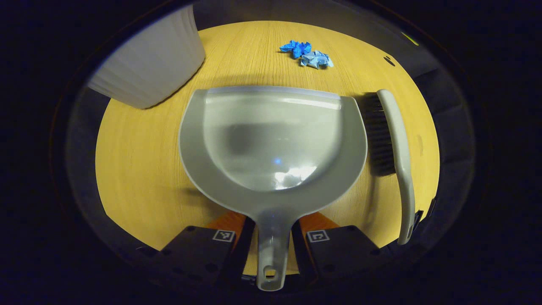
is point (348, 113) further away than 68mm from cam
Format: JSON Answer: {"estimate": true}
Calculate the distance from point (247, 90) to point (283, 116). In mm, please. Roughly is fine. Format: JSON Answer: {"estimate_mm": 58}
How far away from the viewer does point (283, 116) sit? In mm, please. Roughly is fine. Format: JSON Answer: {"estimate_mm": 154}
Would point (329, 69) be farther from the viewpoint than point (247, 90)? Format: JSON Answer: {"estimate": true}
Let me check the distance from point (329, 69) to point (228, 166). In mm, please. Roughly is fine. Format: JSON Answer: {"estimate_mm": 235}
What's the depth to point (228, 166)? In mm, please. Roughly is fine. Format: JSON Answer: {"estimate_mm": 147}
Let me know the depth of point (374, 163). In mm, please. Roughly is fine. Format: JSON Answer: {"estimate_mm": 159}
